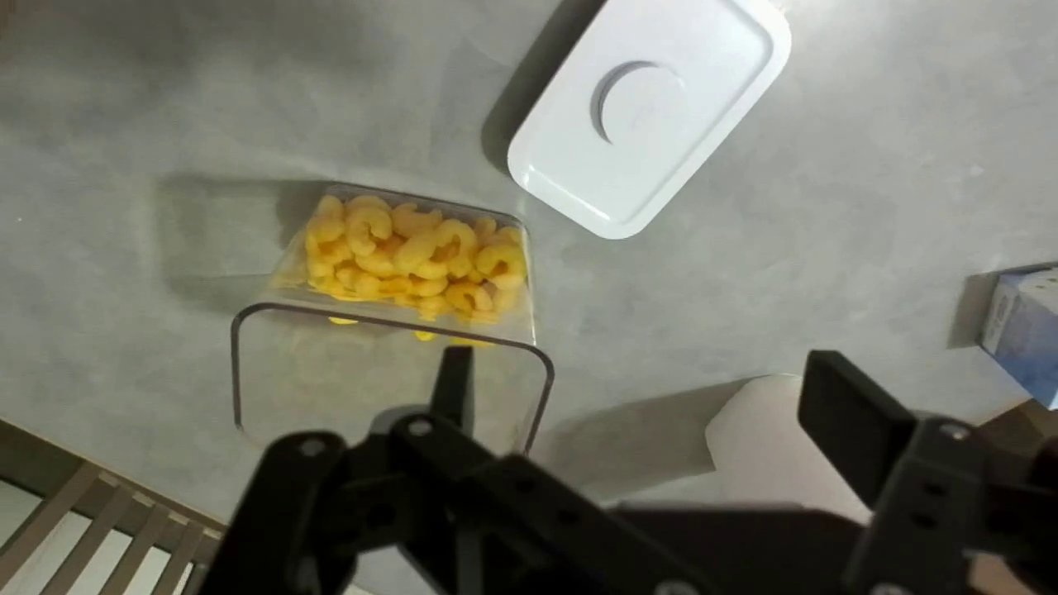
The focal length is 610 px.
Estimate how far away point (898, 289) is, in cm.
48.0
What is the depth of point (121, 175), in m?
0.399
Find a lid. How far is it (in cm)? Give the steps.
Pixel: (674, 64)
Opposite edges: (579, 40), (713, 150)
Apparent size = √((713 − 579)² + (150 − 40)²) = 173 px
Real size ≈ 10.5 cm
Depth = focal length × real size / apparent size = 610 × 10.5 / 173 = 37.0 cm
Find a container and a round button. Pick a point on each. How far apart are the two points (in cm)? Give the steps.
Container: pixel (340, 341), depth ≈ 48.2 cm
Round button: pixel (645, 106), depth ≈ 35.7 cm
Gap in the image plane ≈ 26.4 cm
Depth gap = 48.2 − 35.7 = 12.5 cm
Distance = √(gap in the image plane² + depth gap²) = √(26.4² + 12.5²) = 29.2 cm
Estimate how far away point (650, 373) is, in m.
0.518
